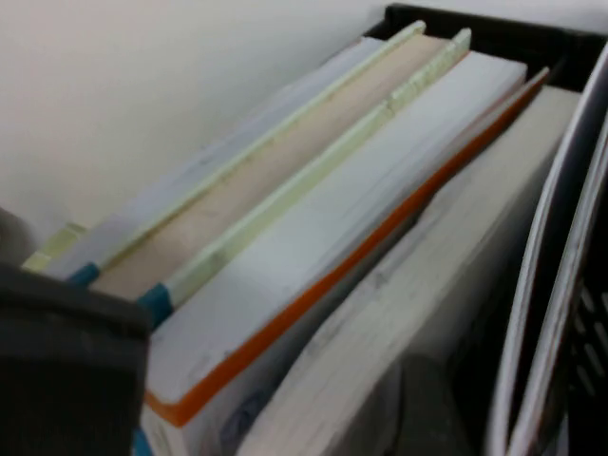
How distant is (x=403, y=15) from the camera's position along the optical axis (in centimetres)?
26.8

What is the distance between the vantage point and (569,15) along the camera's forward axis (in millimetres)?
243

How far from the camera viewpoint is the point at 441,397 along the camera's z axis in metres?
0.092
